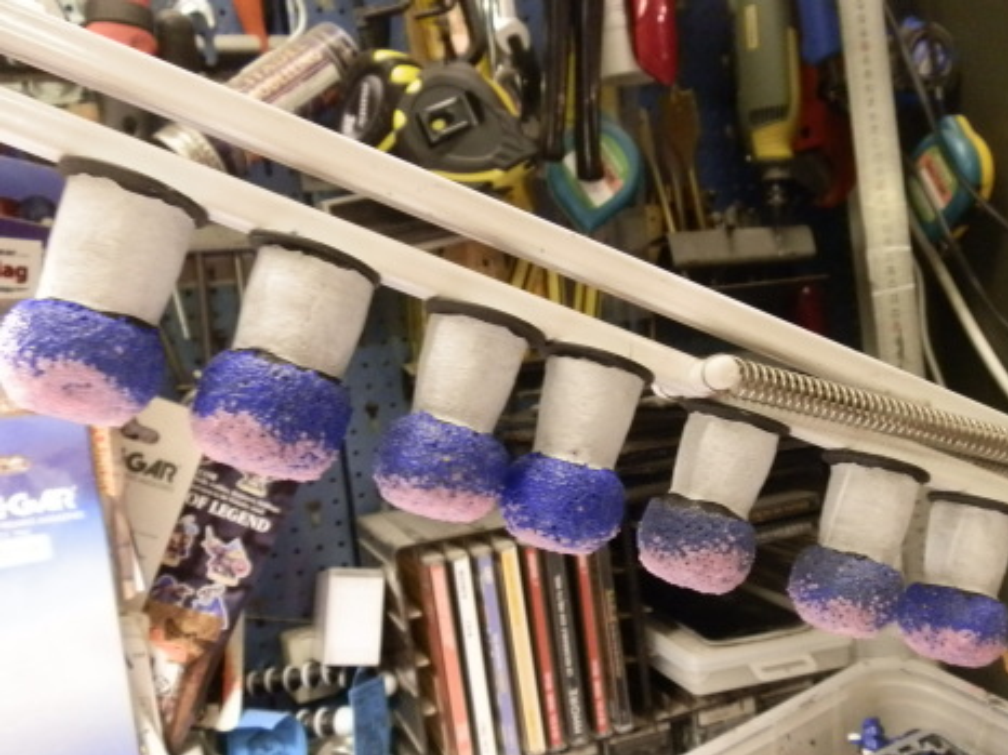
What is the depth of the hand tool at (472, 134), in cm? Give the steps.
Opposite edges: (392, 147), (536, 147)
Physical size across the view: about 9.3 cm
Size in the image = 536 - 392 = 144 px
Focal length: about 940 px
Distance = focal length * physical size / size in the image = 940 * 9.3 / 144 = 60.7 cm
